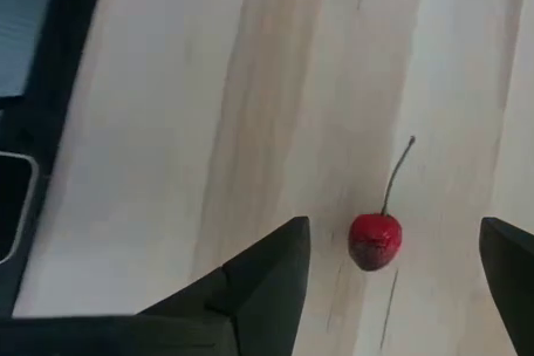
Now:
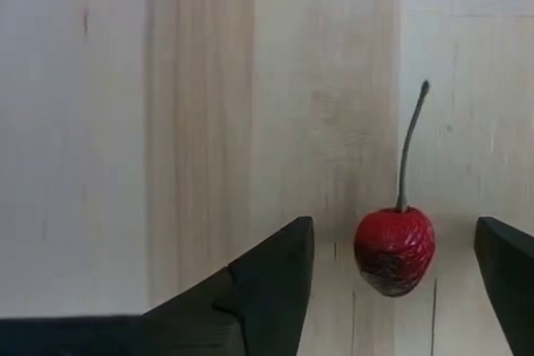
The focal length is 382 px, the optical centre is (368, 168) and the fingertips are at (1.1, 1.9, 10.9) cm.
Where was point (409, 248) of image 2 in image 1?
[384, 240]
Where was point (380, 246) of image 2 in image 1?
[365, 237]
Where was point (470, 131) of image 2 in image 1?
[437, 171]
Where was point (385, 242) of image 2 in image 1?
[369, 234]
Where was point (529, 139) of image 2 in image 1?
[476, 181]
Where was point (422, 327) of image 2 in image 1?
[384, 294]
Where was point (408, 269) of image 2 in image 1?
[381, 254]
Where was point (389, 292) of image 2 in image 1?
[367, 267]
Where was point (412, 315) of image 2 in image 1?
[379, 285]
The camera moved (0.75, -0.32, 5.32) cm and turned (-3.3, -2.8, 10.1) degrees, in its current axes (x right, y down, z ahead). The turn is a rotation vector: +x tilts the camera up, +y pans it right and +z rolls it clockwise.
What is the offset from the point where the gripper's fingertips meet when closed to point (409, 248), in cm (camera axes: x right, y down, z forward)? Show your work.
Same point in image 1: (384, 240)
Lens distortion: small
Corrected for the turn = (384, 240) rotated by (3.3, 2.8, -10.1) degrees = (413, 212)
Shift in y = 212 - 248 = -36 px
Pixels from centre = 212 - 168 = 44 px
Depth = (focal length * move down - pixels from centre * move ahead) / shift = (382 * (-0.32) - 44 * 5.32) / (-36) = (-122.24 - 234.08) / (-36) = -356.32 / (-36) = 9.9 cm
Right of the camera = (x - centre x) * depth / focal length = (409 - 368) * 9.9 / 382 = 1.1 cm
Down from the camera = (y - centre y) * depth / focal length = (248 - 168) * 9.9 / 382 = 2.1 cm
Offset = (right, down, depth) - fingertips = (1.1, 2.1, 9.9) - (1.1, 1.9, 10.9) = (0.0, 0.2, -1.0) cm
Between the fingers? yes
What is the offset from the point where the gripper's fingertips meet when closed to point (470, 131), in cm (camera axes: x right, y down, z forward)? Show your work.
Same point in image 1: (437, 171)
Lens distortion: small
Corrected for the turn = (437, 171) rotated by (3.3, 2.8, -10.1) degrees = (454, 135)
Shift in x = 454 - 470 = -16 px
Pixels from centre = 454 - 368 = 86 px
Depth = (focal length * move right - pixels from centre * move ahead) / shift = (382 * 0.75 - 86 * 5.32) / (-16) = (286.5 - 457.52) / (-16) = -171.02 / (-16) = 10.7 cm
Right of the camera = (x - centre x) * depth / focal length = (470 - 368) * 10.7 / 382 = 2.9 cm
Down from the camera = (y - centre y) * depth / focal length = (131 - 168) * 10.7 / 382 = -1.0 cm
Offset = (right, down, depth) - fingertips = (2.9, -1.0, 10.7) - (1.1, 1.9, 10.9) = (1.8, -2.9, -0.2) cm
Between the fingers? no
